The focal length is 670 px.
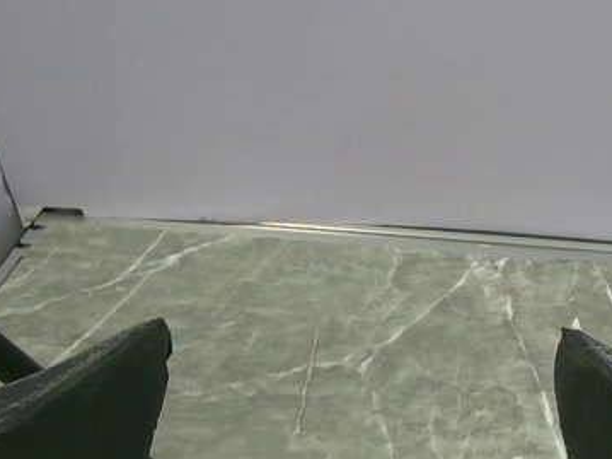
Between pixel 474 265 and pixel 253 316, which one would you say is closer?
pixel 253 316

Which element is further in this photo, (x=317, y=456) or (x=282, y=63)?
(x=282, y=63)

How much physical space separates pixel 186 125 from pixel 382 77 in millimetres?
190

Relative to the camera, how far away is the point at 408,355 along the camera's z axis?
0.532 m

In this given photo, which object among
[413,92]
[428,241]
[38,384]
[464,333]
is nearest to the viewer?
[38,384]

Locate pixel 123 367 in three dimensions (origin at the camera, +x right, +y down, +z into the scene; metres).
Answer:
(-0.034, 0.026, 0.129)

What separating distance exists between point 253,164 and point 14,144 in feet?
0.755

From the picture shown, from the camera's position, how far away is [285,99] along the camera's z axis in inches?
24.38

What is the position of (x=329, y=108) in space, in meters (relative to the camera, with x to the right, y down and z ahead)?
(0.023, -0.110, 0.617)

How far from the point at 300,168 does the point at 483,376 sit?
10.63 inches

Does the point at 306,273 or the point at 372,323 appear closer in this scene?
the point at 372,323

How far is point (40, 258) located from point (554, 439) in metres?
0.477

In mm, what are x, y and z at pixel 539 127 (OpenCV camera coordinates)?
(213, -94, 594)

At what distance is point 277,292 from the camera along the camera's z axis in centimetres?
59.7

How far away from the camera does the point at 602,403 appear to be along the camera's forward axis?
0.357 feet

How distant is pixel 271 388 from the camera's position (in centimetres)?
51.1

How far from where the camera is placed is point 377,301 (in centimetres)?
58.5

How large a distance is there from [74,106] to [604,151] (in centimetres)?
49.4

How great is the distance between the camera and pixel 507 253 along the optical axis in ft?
2.082

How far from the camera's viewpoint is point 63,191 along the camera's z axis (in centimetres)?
70.8

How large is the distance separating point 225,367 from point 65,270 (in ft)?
0.643

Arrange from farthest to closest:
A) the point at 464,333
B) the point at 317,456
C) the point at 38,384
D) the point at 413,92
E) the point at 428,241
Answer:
1. the point at 428,241
2. the point at 413,92
3. the point at 464,333
4. the point at 317,456
5. the point at 38,384

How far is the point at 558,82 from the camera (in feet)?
1.862
